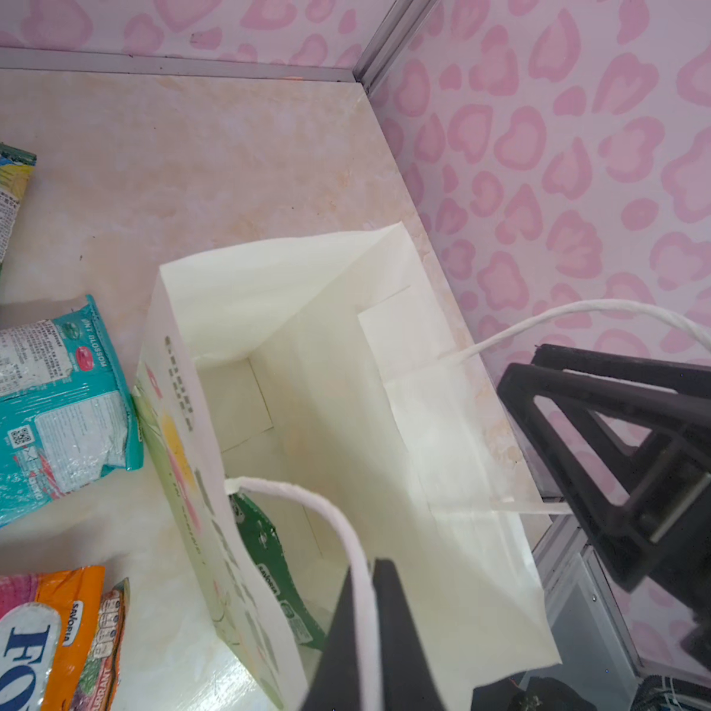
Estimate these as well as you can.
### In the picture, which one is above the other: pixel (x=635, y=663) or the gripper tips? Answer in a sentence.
In the picture, the gripper tips are above pixel (x=635, y=663).

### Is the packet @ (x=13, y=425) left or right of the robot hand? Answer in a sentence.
Horizontally, the packet @ (x=13, y=425) is offset from the gripper to the left.

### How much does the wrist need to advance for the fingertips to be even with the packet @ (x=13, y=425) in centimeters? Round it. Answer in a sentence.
The fingertips would come level with the packet @ (x=13, y=425) after a forward move of 17 centimetres.

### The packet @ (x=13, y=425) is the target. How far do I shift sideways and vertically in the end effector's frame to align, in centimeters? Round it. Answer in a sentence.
The sideways and vertical offset from the gripper's axis to the packet @ (x=13, y=425) is 24 centimetres left and 8 centimetres down.

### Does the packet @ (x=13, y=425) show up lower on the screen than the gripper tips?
No.

